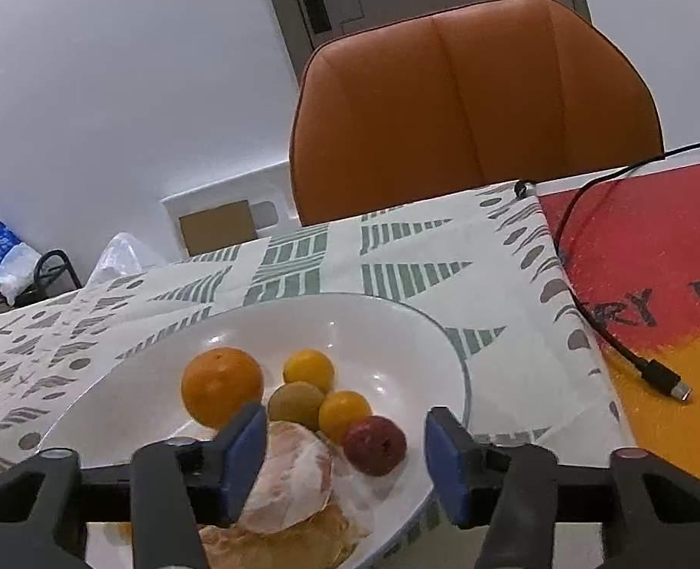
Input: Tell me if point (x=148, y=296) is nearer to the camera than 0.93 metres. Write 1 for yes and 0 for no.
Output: 1
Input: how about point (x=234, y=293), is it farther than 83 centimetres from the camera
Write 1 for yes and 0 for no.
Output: 0
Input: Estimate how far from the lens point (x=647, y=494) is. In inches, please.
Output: Roughly 2.9 inches.
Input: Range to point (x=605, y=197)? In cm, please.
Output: I'd estimate 41.5 centimetres.
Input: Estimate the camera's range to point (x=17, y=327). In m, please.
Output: The depth is 0.538 metres.
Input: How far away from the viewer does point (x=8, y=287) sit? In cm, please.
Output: About 173.3 centimetres from the camera.
